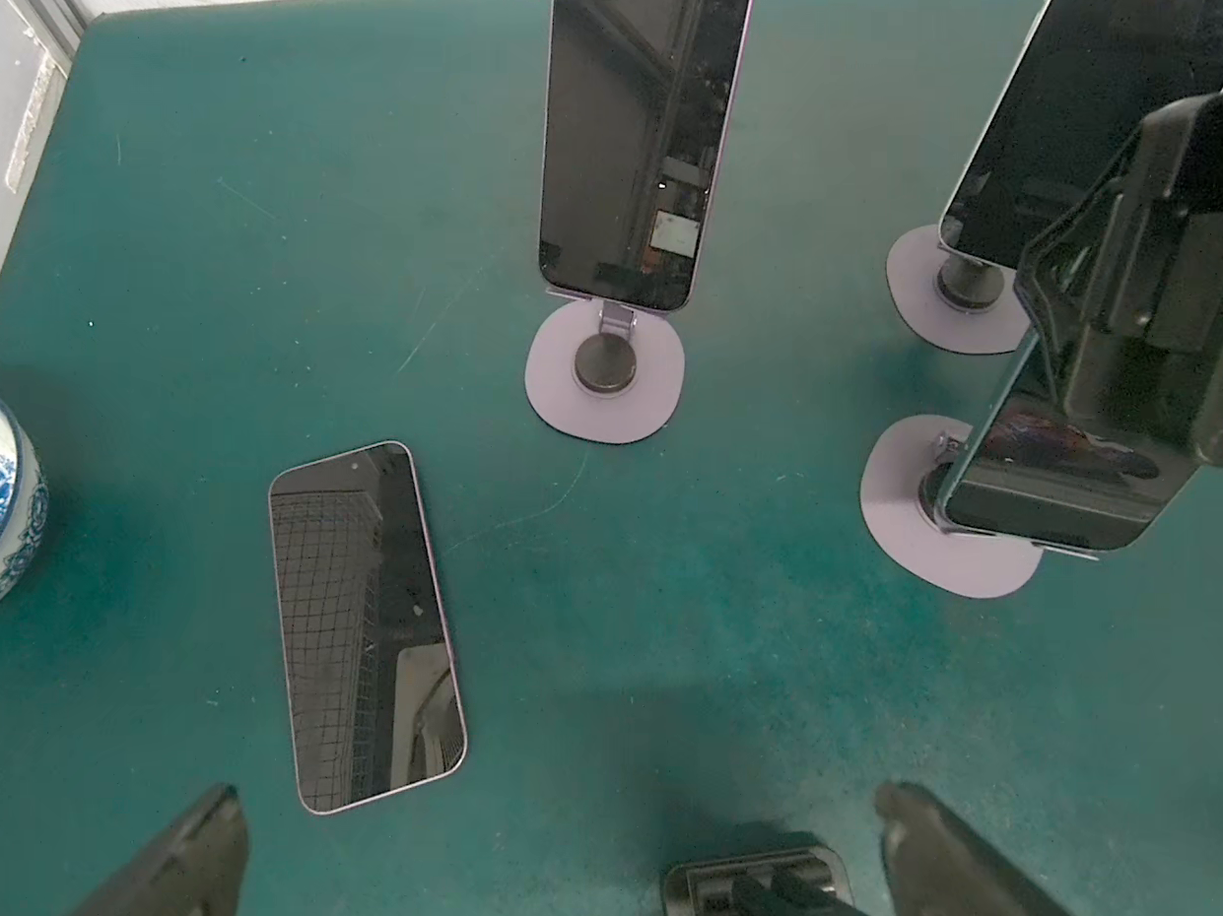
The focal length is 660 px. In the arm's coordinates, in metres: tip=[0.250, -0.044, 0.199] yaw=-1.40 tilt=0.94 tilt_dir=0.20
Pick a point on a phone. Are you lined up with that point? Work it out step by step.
Phone: pixel (377, 723)
Going straight down, the gripper lands at: (577, 817)
Error right in the picture ≈ -0.084 m
Error up in the picture ≈ 0.033 m
Picture right, in the arm's axes = (cos(yaw), sin(yaw)) = (cos(-1.40), sin(-1.40)) = (0.170, -0.985)
Picture up, in the arm's axes = (-sin(yaw), cos(yaw)) = (0.985, 0.170)
Move = error right · picture right + error up · picture up = -0.084 · (0.170, -0.985) + 0.033 · (0.985, 0.170) = (0.018, 0.088) m
New position = tip + move = (0.250, -0.044) + (0.018, 0.088) = (0.268, 0.044) m
Distance to move = √(0.018² + 0.088²) = 0.090 m
Lined up (within 0.02 m)? 0.090 ≥ 0.02, so no
